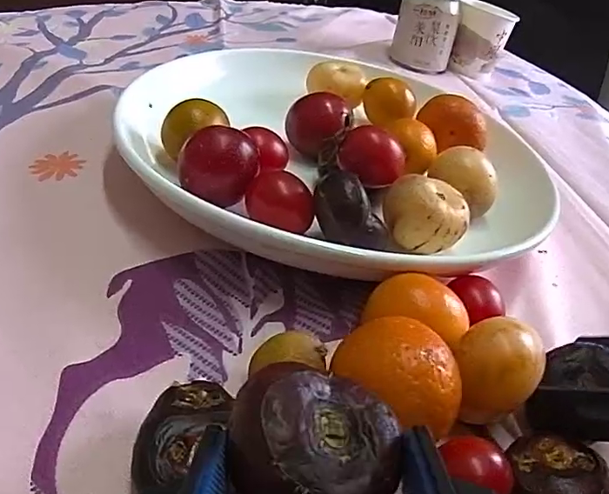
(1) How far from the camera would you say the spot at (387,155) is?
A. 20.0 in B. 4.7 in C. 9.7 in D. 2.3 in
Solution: C.
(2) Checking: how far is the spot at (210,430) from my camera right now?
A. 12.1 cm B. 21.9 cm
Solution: A.
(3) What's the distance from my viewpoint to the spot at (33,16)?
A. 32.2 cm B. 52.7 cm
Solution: B.
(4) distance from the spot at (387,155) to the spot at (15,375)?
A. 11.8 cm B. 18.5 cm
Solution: B.
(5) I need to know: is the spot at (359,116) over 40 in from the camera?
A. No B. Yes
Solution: A.
